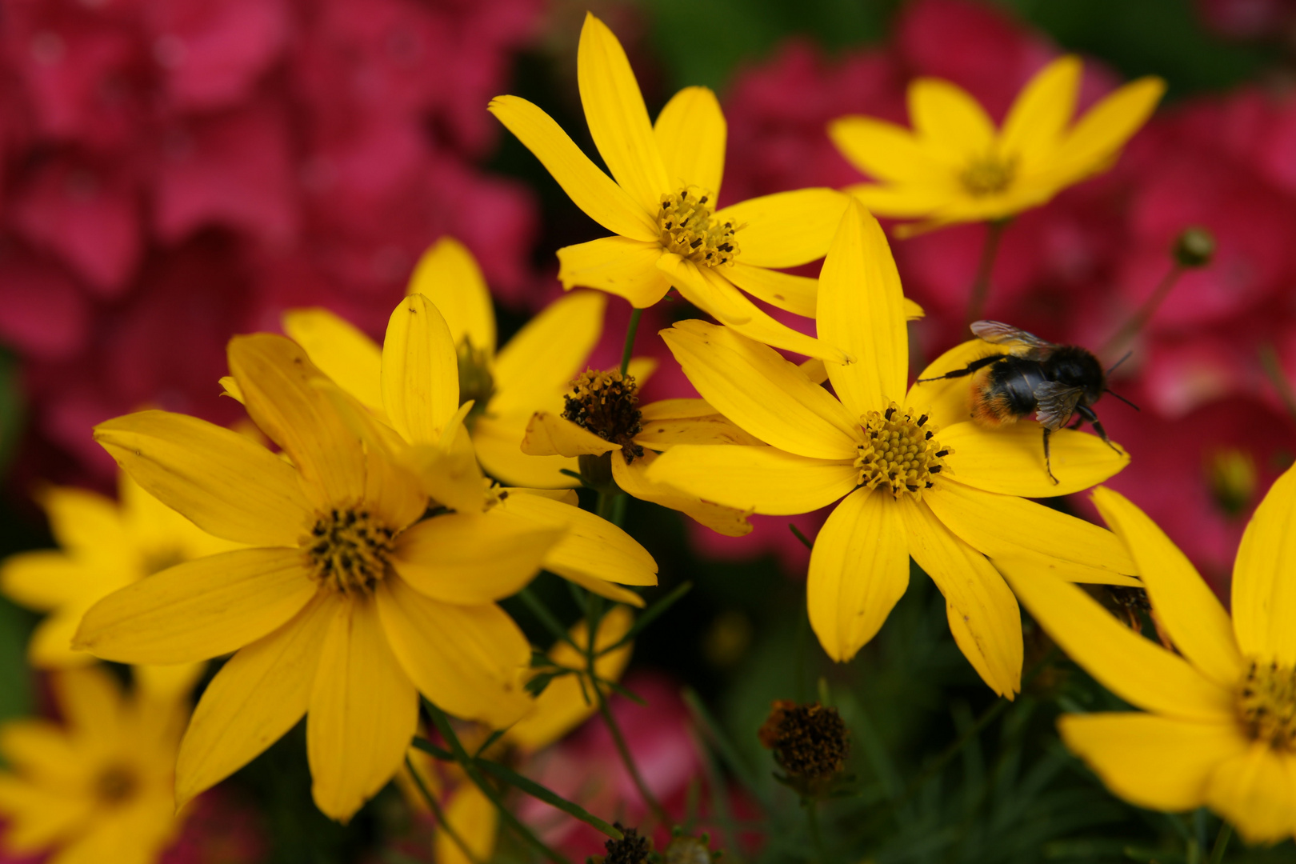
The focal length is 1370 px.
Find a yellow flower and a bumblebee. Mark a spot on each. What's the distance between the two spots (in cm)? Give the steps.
Yellow flower: pixel (322, 577), depth ~ 13.3 cm
Bumblebee: pixel (1036, 384), depth ~ 14.9 cm
Gap across the image ~ 7.6 cm
Depth gap = 14.9 - 13.3 = 1.6 cm
Straight-line distance = sqrt(gap across the image**2 + depth gap**2) = sqrt(7.6**2 + 1.6**2) = 7.8 cm
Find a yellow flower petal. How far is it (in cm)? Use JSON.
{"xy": [198, 606], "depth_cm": 13.0}
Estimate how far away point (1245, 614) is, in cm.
13.4
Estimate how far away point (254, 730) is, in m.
0.126
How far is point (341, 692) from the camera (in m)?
0.128
